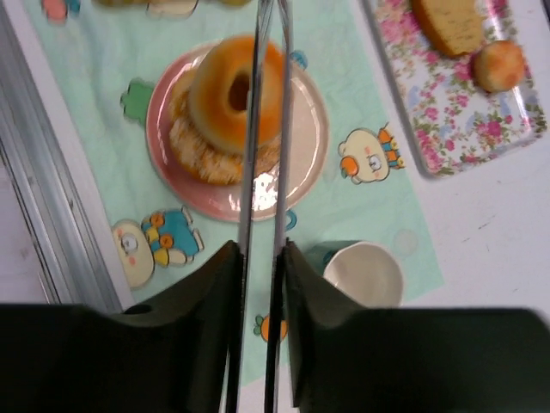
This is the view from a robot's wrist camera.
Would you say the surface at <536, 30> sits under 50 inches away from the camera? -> yes
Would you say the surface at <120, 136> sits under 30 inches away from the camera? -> yes
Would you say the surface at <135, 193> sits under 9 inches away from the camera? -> no
